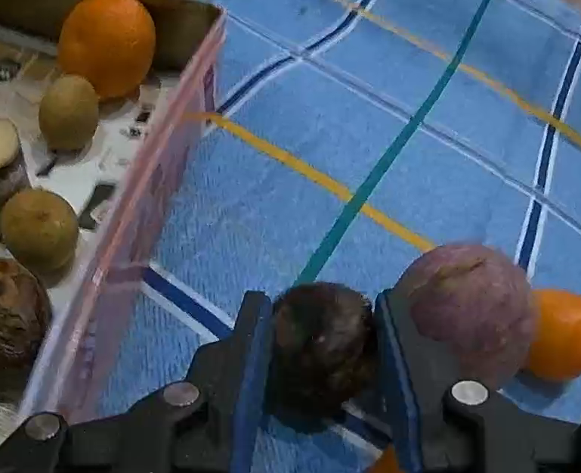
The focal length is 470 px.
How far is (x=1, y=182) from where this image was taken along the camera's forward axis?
127mm

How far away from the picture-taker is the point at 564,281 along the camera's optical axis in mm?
187

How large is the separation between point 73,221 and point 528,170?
0.737 ft

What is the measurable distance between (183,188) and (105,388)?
84 millimetres

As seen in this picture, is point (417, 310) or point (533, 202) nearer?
point (417, 310)

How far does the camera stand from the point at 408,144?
0.22 meters

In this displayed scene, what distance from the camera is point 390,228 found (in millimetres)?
185

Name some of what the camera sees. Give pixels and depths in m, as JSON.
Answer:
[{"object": "checked tablecloth", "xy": [465, 134], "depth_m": 0.239}, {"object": "purple fruit", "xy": [468, 308], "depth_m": 0.113}, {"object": "dark round fruit", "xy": [325, 357], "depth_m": 0.113}, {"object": "orange", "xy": [567, 334], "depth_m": 0.138}, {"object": "tin tray", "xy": [132, 225], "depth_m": 0.118}, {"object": "kiwi", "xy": [39, 228], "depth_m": 0.126}]

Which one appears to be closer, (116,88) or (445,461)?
(445,461)

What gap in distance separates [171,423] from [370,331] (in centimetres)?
6.1

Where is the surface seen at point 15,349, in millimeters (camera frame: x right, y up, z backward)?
(-72, -31, -104)

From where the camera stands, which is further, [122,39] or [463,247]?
[122,39]

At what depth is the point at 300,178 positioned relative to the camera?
192 millimetres

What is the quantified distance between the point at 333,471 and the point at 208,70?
147mm

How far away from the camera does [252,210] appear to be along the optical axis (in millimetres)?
177

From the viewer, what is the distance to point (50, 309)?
119 mm

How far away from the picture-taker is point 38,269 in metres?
0.13

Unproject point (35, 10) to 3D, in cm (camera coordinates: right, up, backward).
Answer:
(-13.3, 11.0, -19.1)
